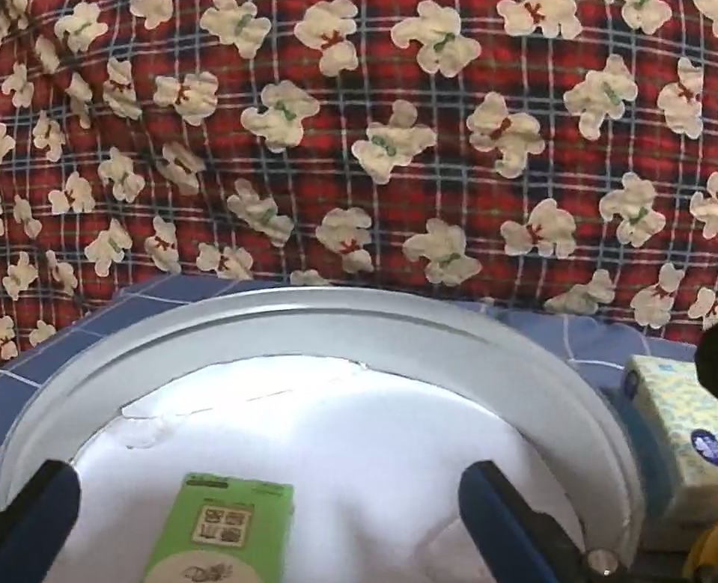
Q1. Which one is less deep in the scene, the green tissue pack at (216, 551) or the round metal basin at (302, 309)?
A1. The green tissue pack, it seems.

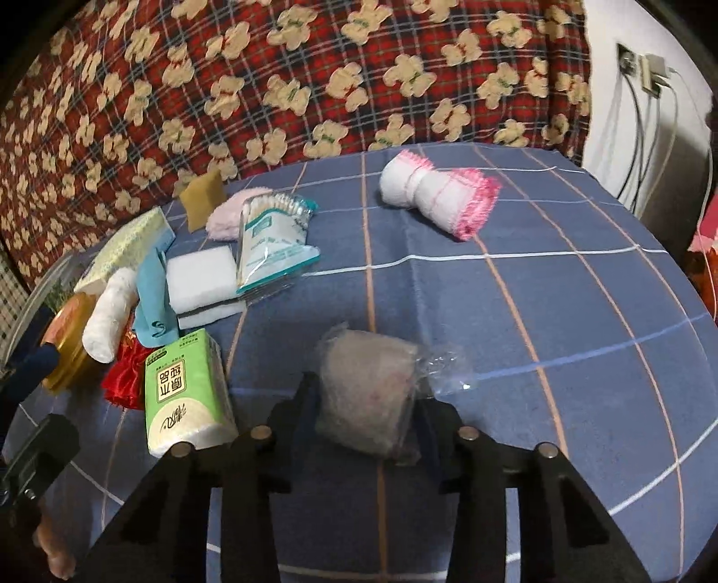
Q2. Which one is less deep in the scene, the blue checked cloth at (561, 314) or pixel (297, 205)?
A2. The blue checked cloth at (561, 314), it seems.

